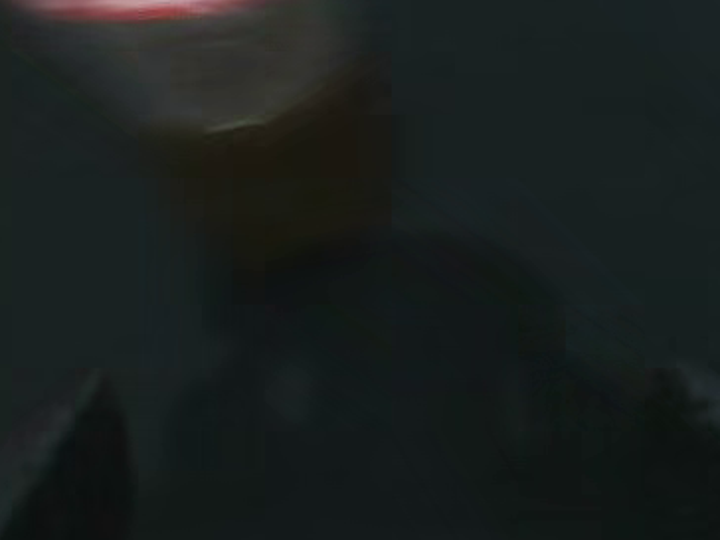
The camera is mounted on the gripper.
[request] Depth to the surface at (299, 491), please. A rough figure will do.
[reply] 234 mm
[request] Need depth of the surface at (394, 250) from the camera. A rough figure will do.
[reply] 251 mm
[request] Would you say the surface at (499, 485) is behind the surface at (22, 135), depth-wise, from the camera's view?
[reply] no
[request] Camera distance of the surface at (228, 268)? A rough figure will do.
[reply] 251 mm
[request] What's the camera's distance to the surface at (661, 325)? A rough figure will do.
[reply] 241 mm
